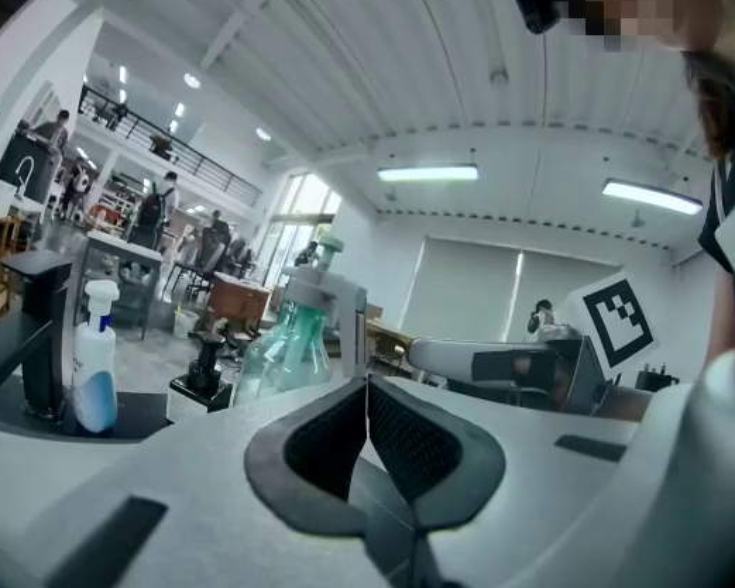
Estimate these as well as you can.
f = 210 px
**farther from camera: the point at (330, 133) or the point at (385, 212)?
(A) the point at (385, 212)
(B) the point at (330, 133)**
A

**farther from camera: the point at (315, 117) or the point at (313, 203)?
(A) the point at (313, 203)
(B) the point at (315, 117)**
A

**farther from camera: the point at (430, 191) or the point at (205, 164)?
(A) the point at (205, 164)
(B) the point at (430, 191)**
A

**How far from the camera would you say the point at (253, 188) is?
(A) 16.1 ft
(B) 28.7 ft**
A

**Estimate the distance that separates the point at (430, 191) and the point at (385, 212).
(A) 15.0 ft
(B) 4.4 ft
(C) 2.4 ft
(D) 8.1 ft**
B

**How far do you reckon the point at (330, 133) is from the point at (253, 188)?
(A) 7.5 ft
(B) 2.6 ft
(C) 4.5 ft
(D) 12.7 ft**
D

